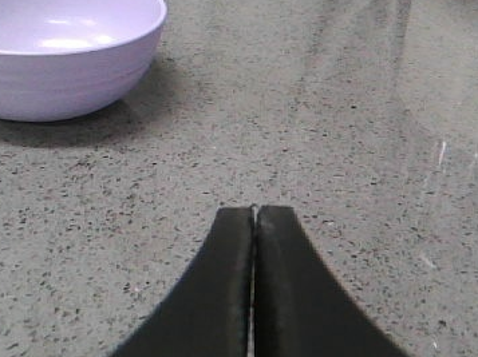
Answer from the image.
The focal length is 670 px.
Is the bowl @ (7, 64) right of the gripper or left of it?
Left
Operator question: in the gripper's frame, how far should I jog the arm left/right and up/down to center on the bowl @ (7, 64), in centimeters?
11.1 centimeters left, then 2.7 centimeters down
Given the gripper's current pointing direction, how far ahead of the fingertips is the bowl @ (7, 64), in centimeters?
18.6 centimeters
